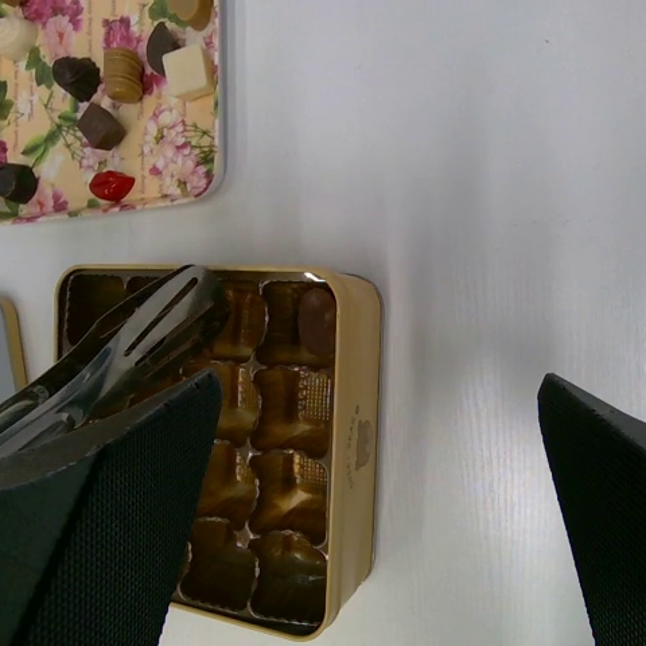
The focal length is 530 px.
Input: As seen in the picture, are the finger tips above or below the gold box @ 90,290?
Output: below
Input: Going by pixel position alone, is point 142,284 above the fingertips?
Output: yes
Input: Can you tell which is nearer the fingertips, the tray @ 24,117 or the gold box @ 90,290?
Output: gold box
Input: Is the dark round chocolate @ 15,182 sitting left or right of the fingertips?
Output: left
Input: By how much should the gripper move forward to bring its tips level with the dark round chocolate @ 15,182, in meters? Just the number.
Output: 0.228
